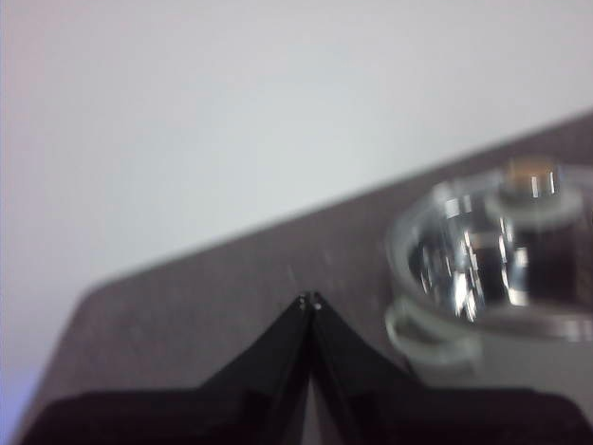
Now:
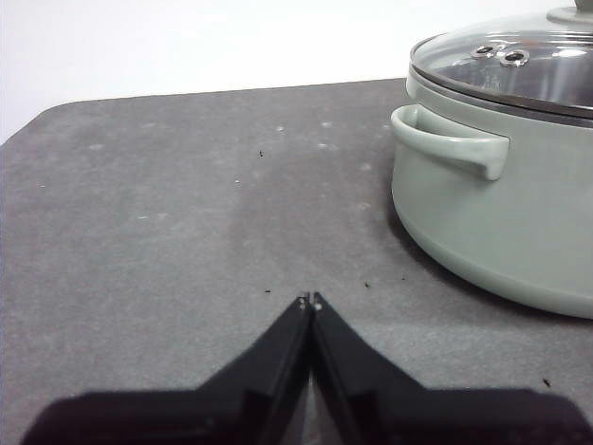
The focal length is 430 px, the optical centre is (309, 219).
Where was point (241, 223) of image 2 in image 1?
hidden
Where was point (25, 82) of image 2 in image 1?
[58, 276]
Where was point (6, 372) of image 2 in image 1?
out of view
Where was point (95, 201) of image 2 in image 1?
hidden
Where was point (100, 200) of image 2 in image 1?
hidden
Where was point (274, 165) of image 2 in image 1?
hidden
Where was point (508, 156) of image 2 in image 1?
[479, 348]
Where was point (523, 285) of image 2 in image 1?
hidden
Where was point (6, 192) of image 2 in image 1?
hidden
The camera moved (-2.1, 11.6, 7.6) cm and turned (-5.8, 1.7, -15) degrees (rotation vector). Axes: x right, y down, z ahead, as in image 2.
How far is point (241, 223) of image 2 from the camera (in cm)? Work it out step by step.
Same point in image 1: hidden, so can't triangulate
Depth by eye ≈ 38.4 cm
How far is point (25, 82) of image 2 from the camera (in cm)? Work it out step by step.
Same point in image 1: (58, 276)
Lens distortion: small
Corrected for the turn = (58, 276) rotated by (5.8, -1.7, 15) degrees = (40, 164)
Shift in y = 164 − 82 = 82 px
Pixels from centre = 164 − 219 = -55 px
Depth = (focal length × move down − pixels from centre × move ahead) / shift = (430 × 11.6 − (-55) × 7.6) / 82 = (4988 − (-418)) / 82 = 5406 / 82 = 65.9 cm
